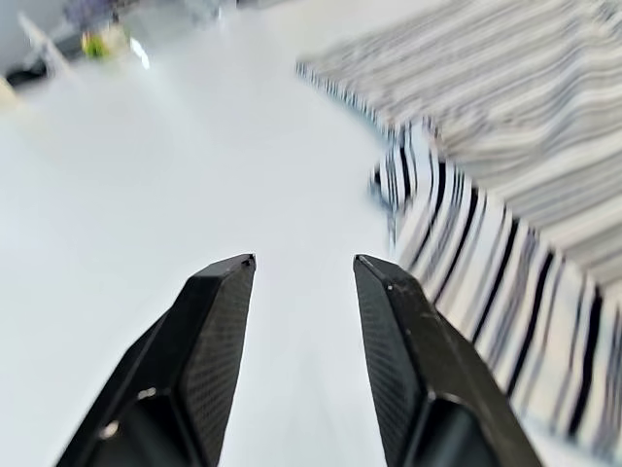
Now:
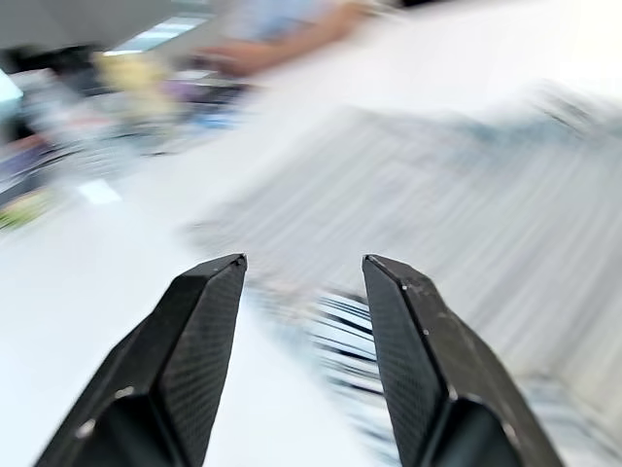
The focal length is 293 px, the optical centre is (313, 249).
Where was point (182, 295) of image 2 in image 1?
on the gripper
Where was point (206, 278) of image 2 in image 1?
on the gripper
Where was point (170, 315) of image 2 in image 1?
on the gripper
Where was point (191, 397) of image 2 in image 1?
on the gripper
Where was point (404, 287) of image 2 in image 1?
on the gripper
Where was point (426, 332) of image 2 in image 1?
on the gripper
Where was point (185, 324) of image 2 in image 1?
on the gripper
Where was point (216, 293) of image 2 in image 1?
on the gripper
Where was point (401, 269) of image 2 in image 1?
on the gripper
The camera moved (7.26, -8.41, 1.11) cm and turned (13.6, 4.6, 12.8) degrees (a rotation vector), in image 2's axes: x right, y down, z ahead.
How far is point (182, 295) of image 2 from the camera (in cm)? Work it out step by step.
In image 1: it moves with the camera, so can't triangulate
Depth ≈ 6.8 cm
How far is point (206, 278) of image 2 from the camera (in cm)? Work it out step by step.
In image 1: it moves with the camera, so can't triangulate
Depth ≈ 7.2 cm
